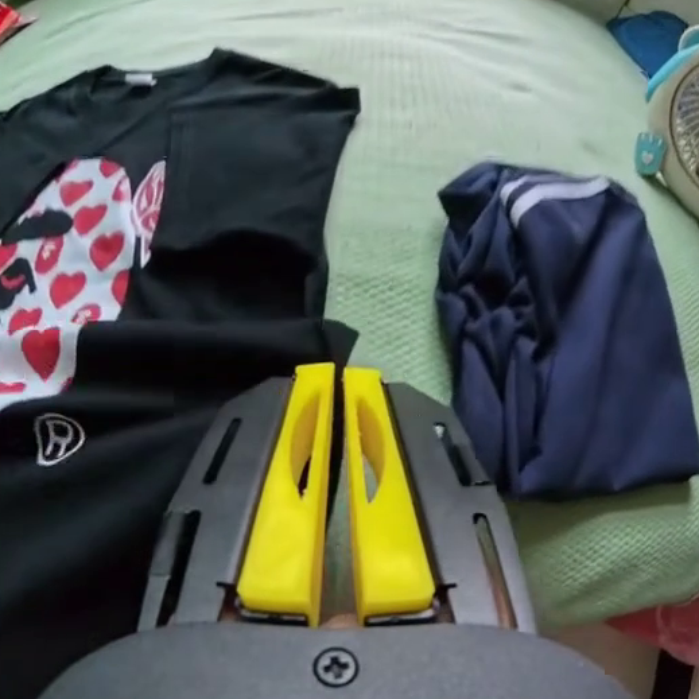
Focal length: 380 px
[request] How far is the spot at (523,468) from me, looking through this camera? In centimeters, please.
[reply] 20.3 cm.
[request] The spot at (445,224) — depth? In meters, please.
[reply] 0.306 m.
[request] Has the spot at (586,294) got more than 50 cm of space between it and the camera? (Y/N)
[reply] N.
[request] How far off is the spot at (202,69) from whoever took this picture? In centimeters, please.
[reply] 37.8 cm.
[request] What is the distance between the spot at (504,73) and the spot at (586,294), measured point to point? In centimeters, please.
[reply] 42.0 cm.
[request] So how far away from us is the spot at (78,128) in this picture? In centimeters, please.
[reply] 33.3 cm.
